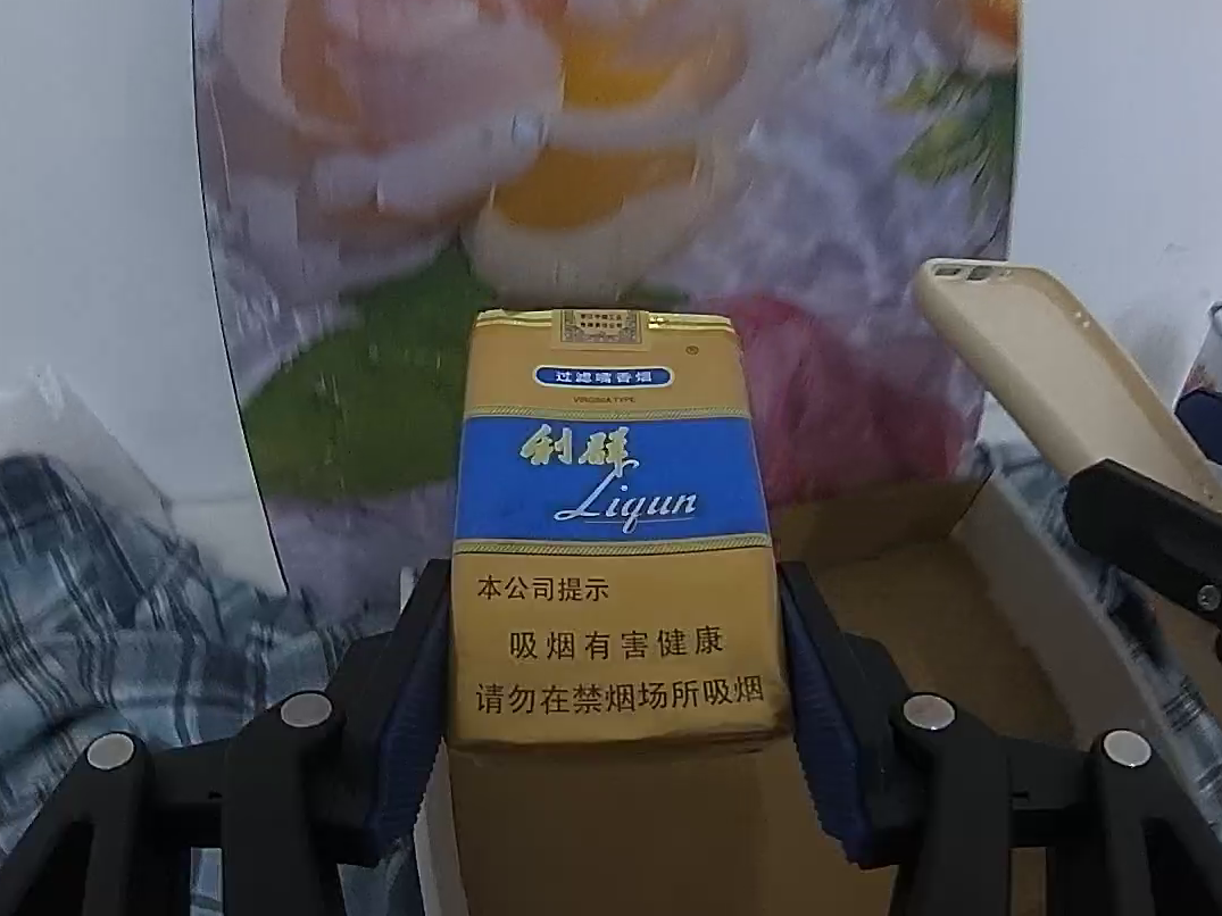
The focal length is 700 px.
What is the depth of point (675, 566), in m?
0.108
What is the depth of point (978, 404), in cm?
27.2
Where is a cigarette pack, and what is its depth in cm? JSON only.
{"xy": [613, 515], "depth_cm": 11.3}
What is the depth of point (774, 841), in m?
0.188
